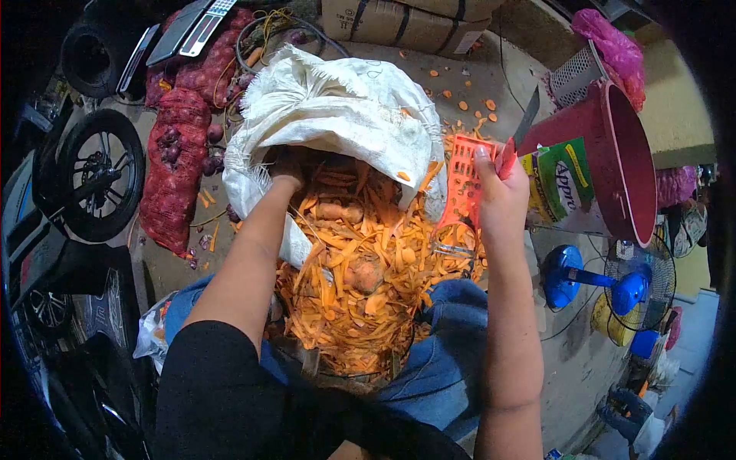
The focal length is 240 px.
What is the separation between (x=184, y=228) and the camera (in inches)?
25.78

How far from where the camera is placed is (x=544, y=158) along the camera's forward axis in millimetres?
483

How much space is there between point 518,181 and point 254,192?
489 millimetres

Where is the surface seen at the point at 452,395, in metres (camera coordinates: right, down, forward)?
(0.129, 0.237, 0.273)

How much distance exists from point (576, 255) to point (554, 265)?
0.18 meters

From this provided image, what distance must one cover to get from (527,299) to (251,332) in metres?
0.28

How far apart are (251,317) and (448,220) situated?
22.9cm

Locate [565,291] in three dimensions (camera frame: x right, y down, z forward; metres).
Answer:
(0.974, 0.276, 0.818)

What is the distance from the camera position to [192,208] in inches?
26.57

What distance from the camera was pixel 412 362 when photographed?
1.302ft

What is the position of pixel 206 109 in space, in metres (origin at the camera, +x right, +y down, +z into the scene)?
(-0.549, -0.431, 0.590)

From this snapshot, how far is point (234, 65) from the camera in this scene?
0.64 metres

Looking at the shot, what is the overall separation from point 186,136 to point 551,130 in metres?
1.19

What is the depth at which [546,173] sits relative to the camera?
0.49m

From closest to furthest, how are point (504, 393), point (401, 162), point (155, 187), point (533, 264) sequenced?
point (504, 393)
point (401, 162)
point (155, 187)
point (533, 264)

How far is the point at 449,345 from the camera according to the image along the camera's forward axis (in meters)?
0.34

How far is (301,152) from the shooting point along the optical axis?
1.951 ft

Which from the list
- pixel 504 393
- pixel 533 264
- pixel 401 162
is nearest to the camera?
pixel 504 393

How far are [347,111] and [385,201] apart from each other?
9.94 inches

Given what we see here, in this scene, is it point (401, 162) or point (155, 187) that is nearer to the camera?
point (401, 162)

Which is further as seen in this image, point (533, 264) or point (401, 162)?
point (533, 264)

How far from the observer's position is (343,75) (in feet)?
1.31
